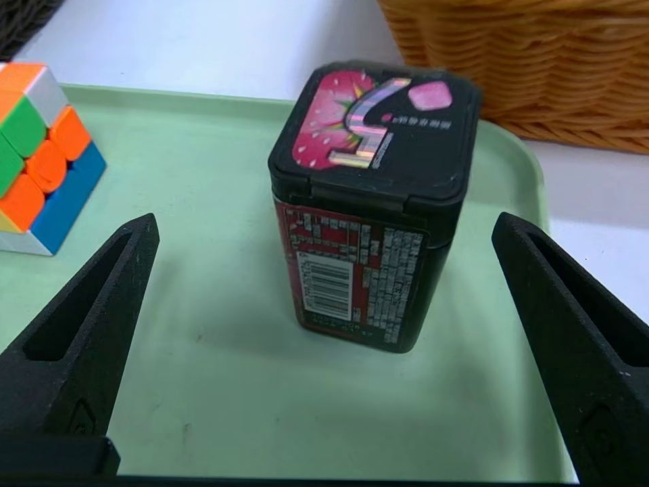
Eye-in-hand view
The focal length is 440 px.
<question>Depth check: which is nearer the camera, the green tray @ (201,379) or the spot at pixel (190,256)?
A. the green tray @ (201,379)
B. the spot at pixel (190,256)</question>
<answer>A.</answer>
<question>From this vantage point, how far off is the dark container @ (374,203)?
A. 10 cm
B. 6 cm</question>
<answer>A.</answer>
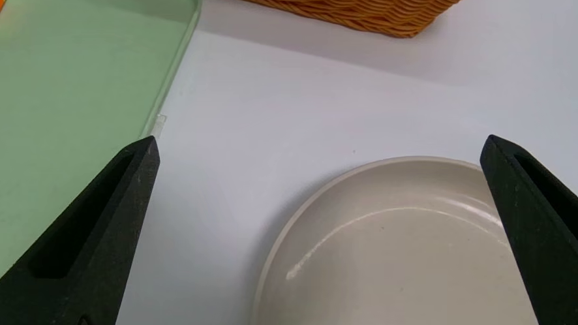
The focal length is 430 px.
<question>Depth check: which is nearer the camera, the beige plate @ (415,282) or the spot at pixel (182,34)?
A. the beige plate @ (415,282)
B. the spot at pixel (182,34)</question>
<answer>A.</answer>
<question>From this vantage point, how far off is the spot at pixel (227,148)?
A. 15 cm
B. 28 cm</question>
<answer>B.</answer>
